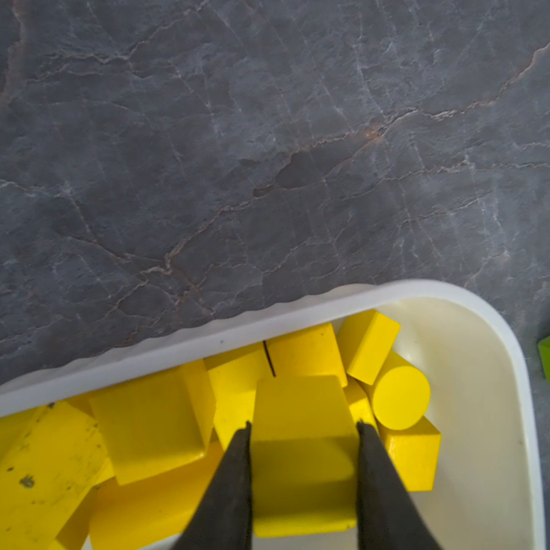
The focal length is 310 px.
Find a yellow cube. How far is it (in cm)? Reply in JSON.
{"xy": [304, 352], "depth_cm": 13.5}
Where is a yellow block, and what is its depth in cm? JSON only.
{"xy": [304, 436], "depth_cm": 8.0}
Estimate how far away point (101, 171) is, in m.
0.143
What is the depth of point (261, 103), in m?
0.152
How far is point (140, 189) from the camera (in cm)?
14.6
